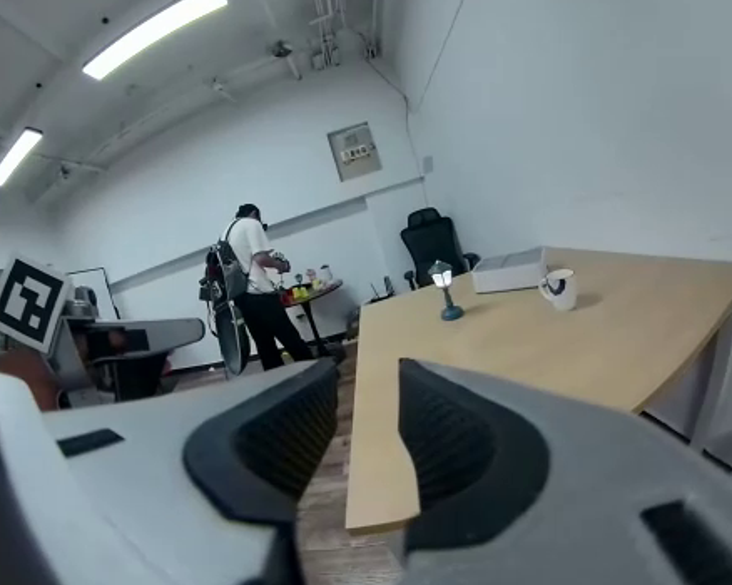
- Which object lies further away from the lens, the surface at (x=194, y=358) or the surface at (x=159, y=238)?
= surface at (x=194, y=358)
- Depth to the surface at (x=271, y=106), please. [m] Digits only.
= 2.16
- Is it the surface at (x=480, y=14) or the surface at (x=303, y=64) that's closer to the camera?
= surface at (x=480, y=14)
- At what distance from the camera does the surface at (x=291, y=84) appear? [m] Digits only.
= 2.10
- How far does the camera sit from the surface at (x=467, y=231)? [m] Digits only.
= 2.07
